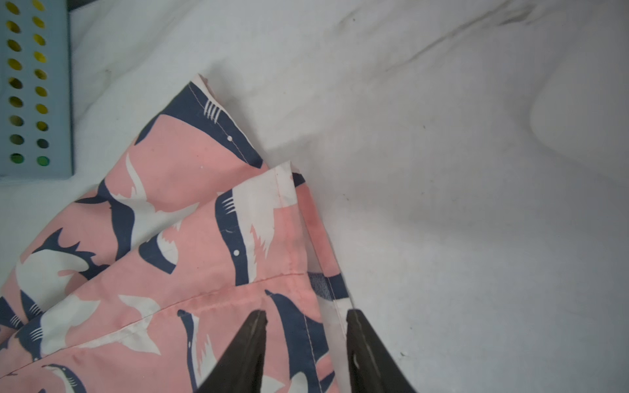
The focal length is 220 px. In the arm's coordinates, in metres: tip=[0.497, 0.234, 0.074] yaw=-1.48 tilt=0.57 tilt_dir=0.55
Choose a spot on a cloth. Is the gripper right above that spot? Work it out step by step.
Cloth: pixel (193, 242)
Where the gripper would land: (331, 283)
Offset right in the image ≈ -0.098 m
Offset up in the image ≈ 0.022 m
Image right, in the arm's axes = (cos(yaw), sin(yaw)) = (cos(-1.48), sin(-1.48)) = (0.091, -0.996)
Image up, in the arm's axes = (-sin(yaw), cos(yaw)) = (0.996, 0.091)
Move = offset right × image right + offset up × image up = -0.098 × (0.091, -0.996) + 0.022 × (0.996, 0.091) = (0.013, 0.100) m
Target = tip + move = (0.497, 0.234) + (0.013, 0.100) = (0.510, 0.334) m
Distance to move = √(0.013² + 0.100²) = 0.101 m
Lined up (within 0.02 m)? 0.101 ≥ 0.02, so no
